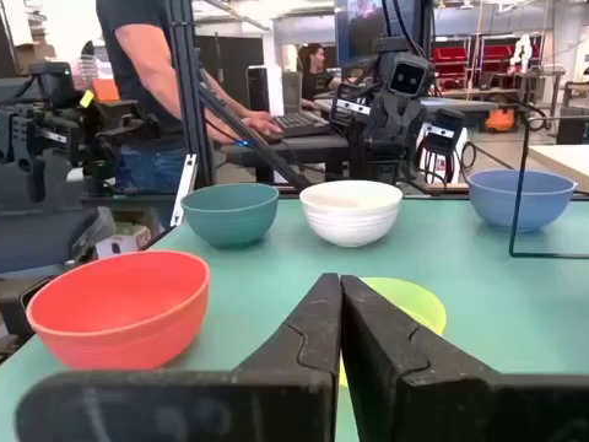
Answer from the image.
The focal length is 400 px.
Tell me which of the surface at 144,205 and the surface at 518,28 sits nearer to the lens.
(A) the surface at 144,205
(B) the surface at 518,28
(A) the surface at 144,205
Depth to the surface at 194,318, please.
(A) 21.6 inches
(B) 13.6 inches
(C) 34.4 inches
(D) 8.5 inches
(B) 13.6 inches
Camera-to-surface at 48,351 range?
(A) 2.9 inches
(B) 15.1 inches
(C) 8.7 inches
(D) 5.0 inches
(B) 15.1 inches
Find the real distance, not the image one, between the surface at 518,28 and the surface at 48,351.
(A) 400.9 inches
(B) 190.3 inches
(B) 190.3 inches
